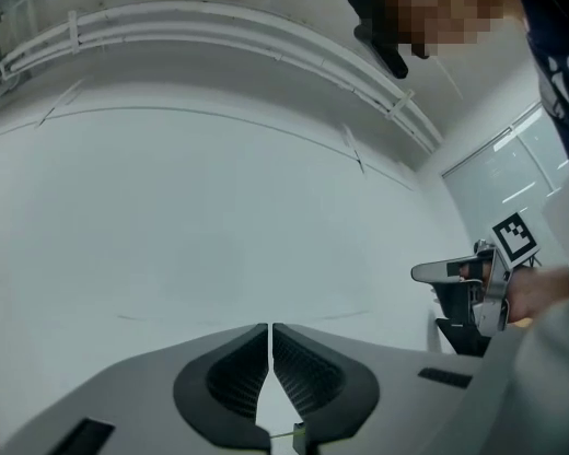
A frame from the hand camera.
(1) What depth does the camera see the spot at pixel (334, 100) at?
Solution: 1.712 m
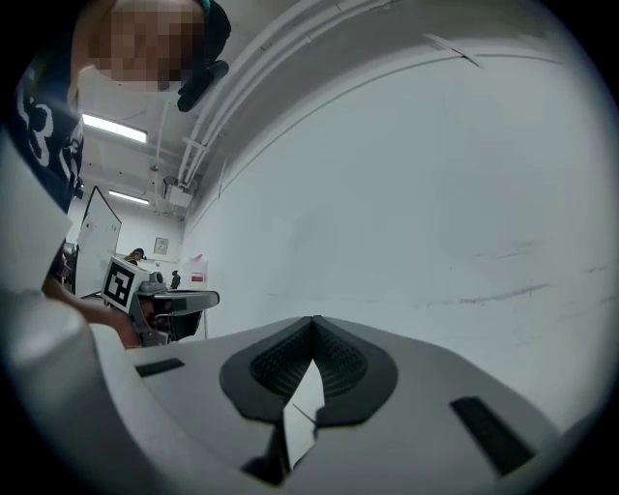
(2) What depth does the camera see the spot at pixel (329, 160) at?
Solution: 0.586 m
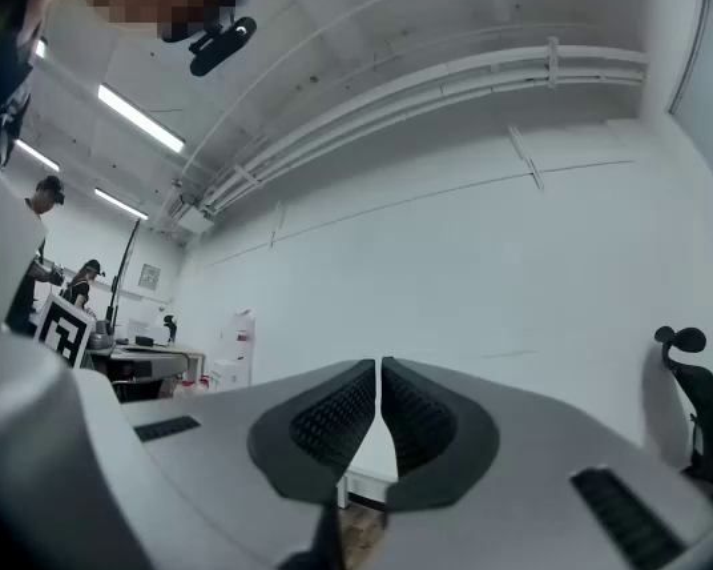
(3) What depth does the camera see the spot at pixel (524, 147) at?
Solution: 0.941 m
